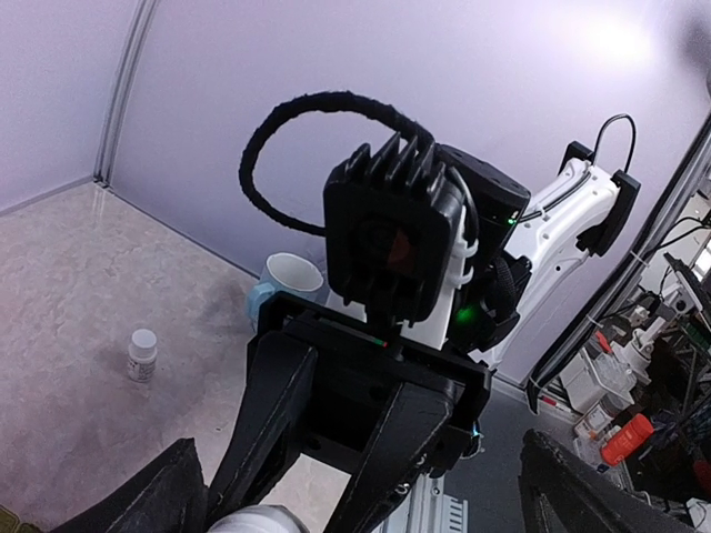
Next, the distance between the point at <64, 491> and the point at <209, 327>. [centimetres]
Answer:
That's roughly 30.7 centimetres.
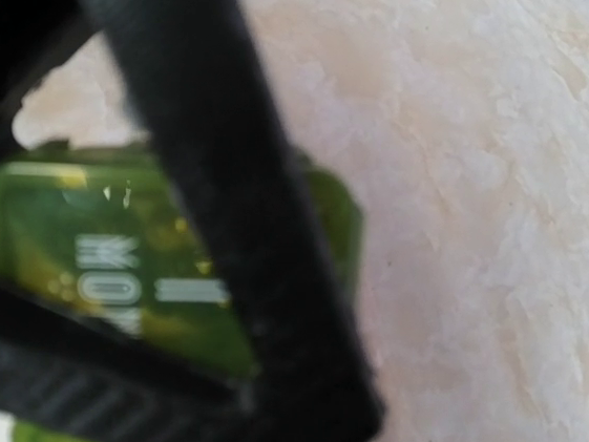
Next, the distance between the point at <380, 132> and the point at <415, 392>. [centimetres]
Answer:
That's roughly 13.7 centimetres.
